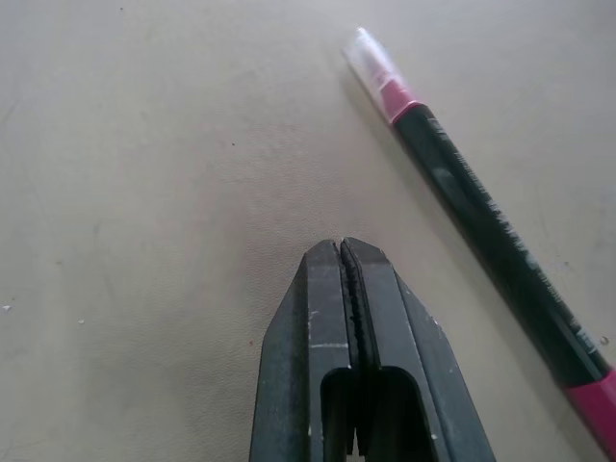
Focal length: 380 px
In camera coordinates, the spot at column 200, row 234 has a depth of 105 millimeters.
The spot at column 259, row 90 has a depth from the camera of 123 millimeters.
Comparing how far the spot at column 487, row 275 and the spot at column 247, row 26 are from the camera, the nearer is the spot at column 487, row 275.
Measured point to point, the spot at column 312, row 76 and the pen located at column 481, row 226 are 72 millimeters apart.
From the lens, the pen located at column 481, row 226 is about 101 millimeters away.
